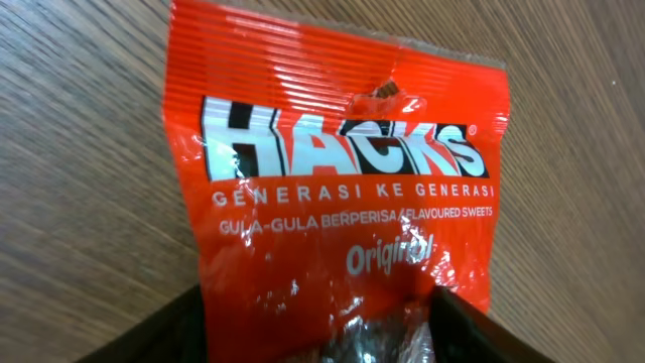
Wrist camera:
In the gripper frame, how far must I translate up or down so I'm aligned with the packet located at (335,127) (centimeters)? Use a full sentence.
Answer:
In the wrist view, the vertical jog that puts the tool tip in line with the packet is 4.8 cm up.
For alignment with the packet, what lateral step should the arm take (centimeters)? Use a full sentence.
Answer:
For the fingers to line up with the packet, the hand should shift 0.4 cm right.
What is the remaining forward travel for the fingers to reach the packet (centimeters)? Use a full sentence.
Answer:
Along the tool axis, the packet sits beyond the tool tip by 1.4 cm.
